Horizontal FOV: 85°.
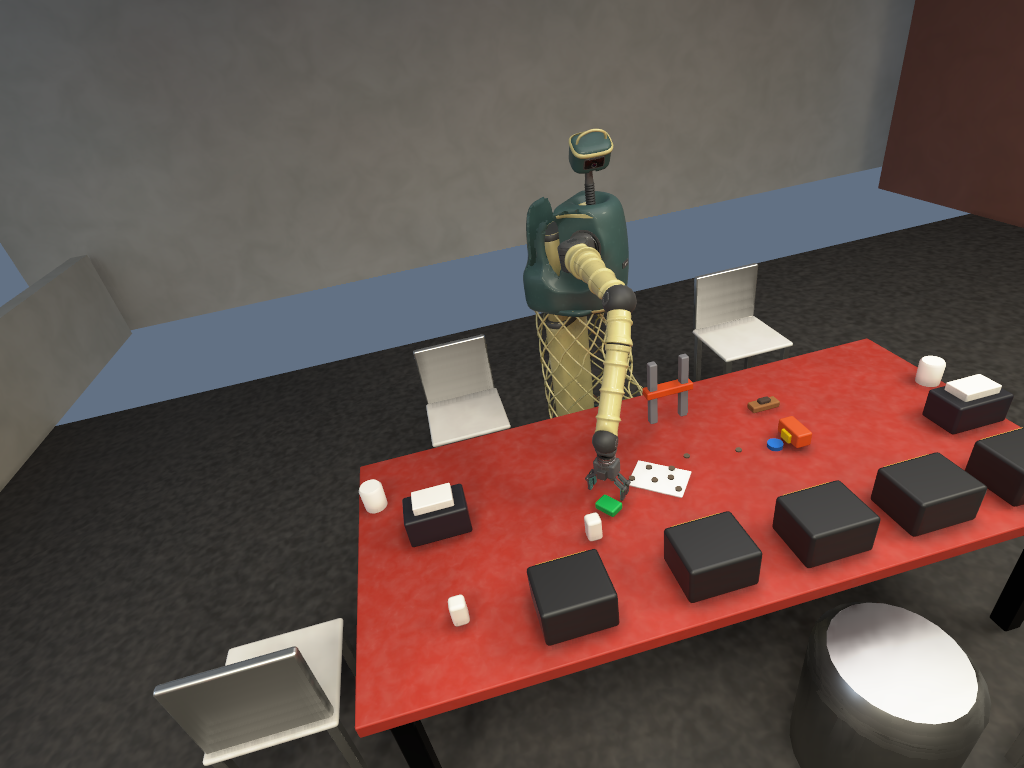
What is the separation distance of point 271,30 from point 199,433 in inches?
147.41

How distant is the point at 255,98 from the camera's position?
539.2cm

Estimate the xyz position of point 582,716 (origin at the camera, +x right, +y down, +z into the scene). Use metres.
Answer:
(0.265, 1.252, 2.114)

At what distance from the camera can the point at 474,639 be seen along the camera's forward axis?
5.339 ft

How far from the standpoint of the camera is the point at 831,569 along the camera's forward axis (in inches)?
64.90

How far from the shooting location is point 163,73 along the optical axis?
16.877ft

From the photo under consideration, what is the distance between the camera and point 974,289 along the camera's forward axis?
4.31 meters

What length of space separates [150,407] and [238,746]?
373.0 centimetres

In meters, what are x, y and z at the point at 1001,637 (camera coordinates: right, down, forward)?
(1.859, 0.963, 2.132)

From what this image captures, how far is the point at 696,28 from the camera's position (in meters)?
5.92

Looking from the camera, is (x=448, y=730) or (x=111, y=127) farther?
(x=111, y=127)

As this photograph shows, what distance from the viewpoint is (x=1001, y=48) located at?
4914mm

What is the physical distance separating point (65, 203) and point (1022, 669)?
25.060 feet

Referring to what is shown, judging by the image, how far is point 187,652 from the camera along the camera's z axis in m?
2.60

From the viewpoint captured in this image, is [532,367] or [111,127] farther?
[111,127]

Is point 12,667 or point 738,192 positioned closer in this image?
point 12,667

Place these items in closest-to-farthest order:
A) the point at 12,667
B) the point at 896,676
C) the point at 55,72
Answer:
the point at 896,676, the point at 12,667, the point at 55,72

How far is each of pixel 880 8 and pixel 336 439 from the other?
7.36 meters

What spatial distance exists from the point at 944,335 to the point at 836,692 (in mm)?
3297

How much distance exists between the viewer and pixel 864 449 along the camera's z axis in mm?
2036

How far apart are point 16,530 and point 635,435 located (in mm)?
3913

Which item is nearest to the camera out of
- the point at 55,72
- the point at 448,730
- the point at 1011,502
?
the point at 1011,502

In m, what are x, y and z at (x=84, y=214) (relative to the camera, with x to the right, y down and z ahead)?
(-4.241, -1.682, 5.569)
